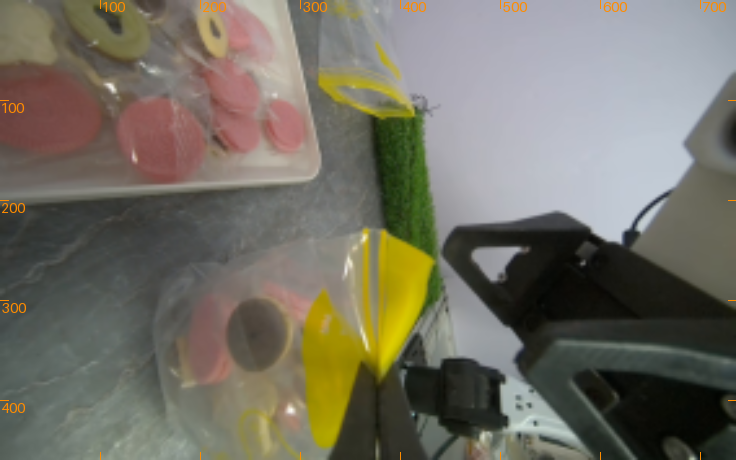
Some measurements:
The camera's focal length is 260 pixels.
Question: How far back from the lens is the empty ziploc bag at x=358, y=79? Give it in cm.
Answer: approximately 34.2 centimeters

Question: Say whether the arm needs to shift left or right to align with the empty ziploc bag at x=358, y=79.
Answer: left

